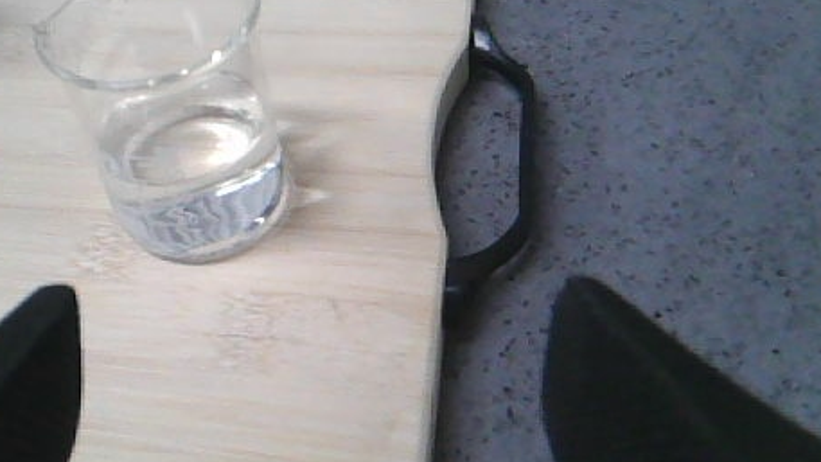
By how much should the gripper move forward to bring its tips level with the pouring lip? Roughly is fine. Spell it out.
Eighty-three millimetres.

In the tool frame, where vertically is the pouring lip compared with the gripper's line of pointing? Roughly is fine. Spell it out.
Twenty-three millimetres up.

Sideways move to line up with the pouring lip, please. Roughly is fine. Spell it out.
Fifteen millimetres left.

